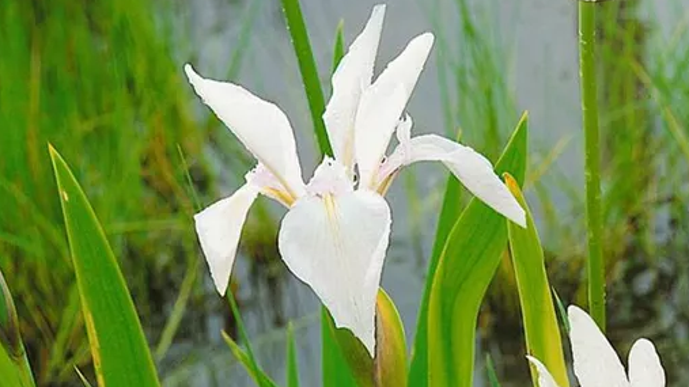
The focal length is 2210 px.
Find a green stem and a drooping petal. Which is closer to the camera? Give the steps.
Green stem: at (593, 163), depth ~ 72.3 cm
Drooping petal: at (340, 254), depth ~ 65.2 cm
Depths: 65.2 < 72.3
Closer: drooping petal
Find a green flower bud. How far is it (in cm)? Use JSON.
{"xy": [385, 364], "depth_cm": 73.4}
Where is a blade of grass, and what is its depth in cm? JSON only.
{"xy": [534, 293], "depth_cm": 79.6}
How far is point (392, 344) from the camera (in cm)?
73.1
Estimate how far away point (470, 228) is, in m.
0.862
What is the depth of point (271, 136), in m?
0.718
